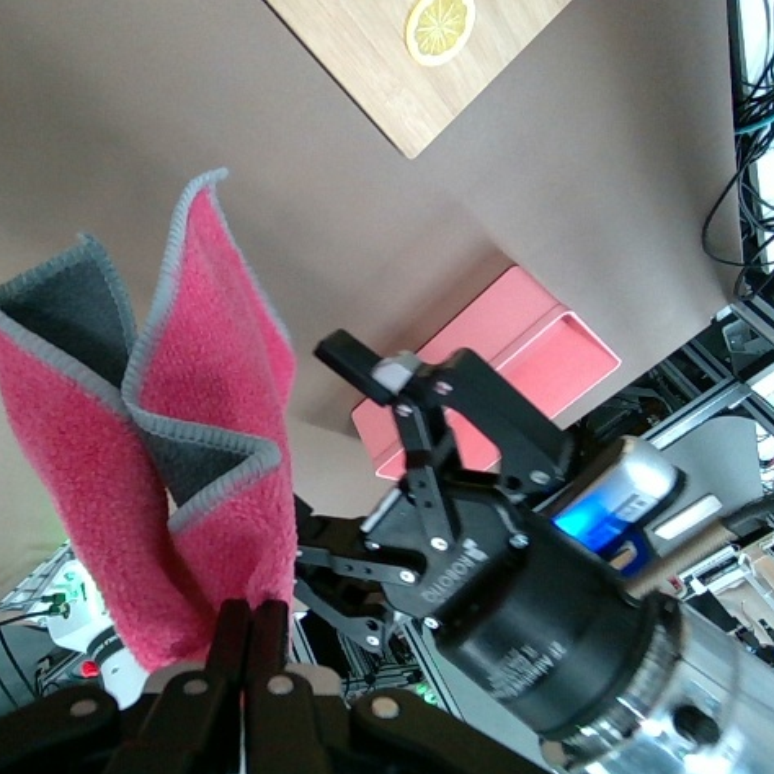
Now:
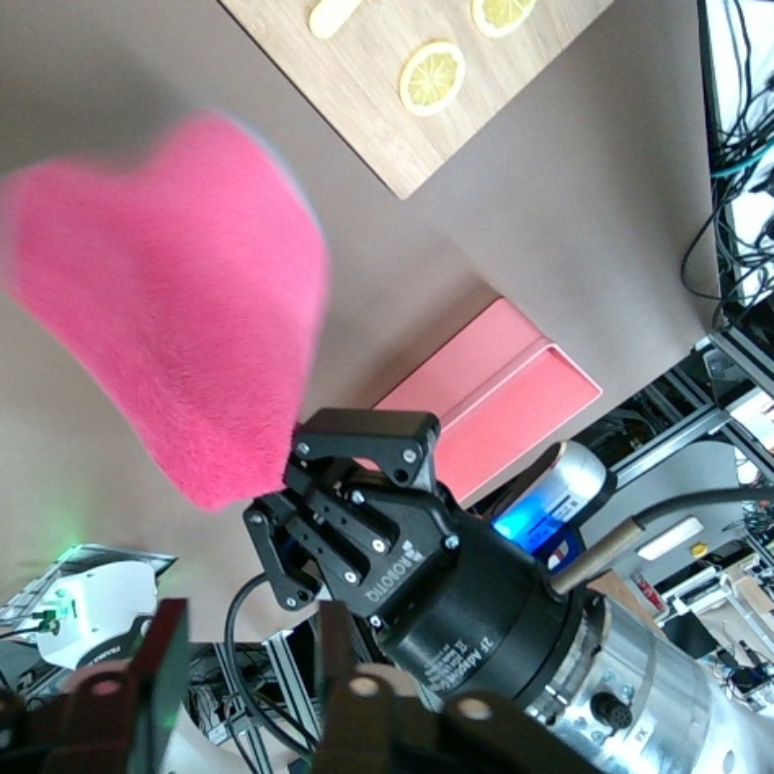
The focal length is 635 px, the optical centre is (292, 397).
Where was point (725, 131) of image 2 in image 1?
[751, 83]
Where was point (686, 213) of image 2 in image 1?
[708, 174]
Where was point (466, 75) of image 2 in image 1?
[476, 21]
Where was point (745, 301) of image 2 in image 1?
[768, 267]
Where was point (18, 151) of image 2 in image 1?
[6, 108]
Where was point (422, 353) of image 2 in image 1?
[433, 325]
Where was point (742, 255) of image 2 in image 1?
[766, 218]
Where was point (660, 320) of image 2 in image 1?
[680, 289]
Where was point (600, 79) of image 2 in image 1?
[618, 25]
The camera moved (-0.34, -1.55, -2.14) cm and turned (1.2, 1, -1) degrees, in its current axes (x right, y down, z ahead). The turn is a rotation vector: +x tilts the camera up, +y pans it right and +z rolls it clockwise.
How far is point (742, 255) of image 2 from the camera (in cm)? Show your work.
Same point in image 1: (766, 218)
Lens distortion: small
With the camera's turn undone = (766, 218) rotated by (-1.2, -1, 1) degrees = (749, 242)
Parallax in y = 242 - 255 = -13 px
Pixels from centre = 242 - 397 = -155 px
Depth = (focal length * move down - pixels from centre * move ahead) / parallax = (635 * (-1.55) - (-155) * (-2.14)) / (-13) = (-984.25 - 331.7) / (-13) = -1315.95 / (-13) = 101.2 cm
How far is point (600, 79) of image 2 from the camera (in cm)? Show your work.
Same point in image 1: (618, 25)
Lens distortion: small
With the camera's turn undone = (618, 25) rotated by (-1.2, -1, 1) degrees = (607, 51)
Parallax in y = 51 - 79 = -28 px
Pixels from centre = 51 - 397 = -346 px
Depth = (focal length * move down - pixels from centre * move ahead) / parallax = (635 * (-1.55) - (-346) * (-2.14)) / (-28) = (-984.25 - 740.44) / (-28) = -1724.69 / (-28) = 61.6 cm
